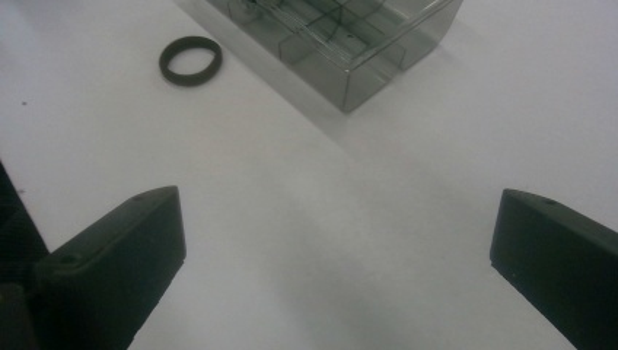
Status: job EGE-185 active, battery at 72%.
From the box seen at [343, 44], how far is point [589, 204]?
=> approx. 19.6 cm
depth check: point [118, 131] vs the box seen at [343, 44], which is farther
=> the box seen at [343, 44]
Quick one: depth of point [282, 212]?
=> approx. 18.4 cm
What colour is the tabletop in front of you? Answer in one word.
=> White
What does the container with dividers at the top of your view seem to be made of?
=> It seems to be made of clear plastic.
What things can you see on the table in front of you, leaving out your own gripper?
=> A ring and a clear divided container.
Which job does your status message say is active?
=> Job EGE-185.
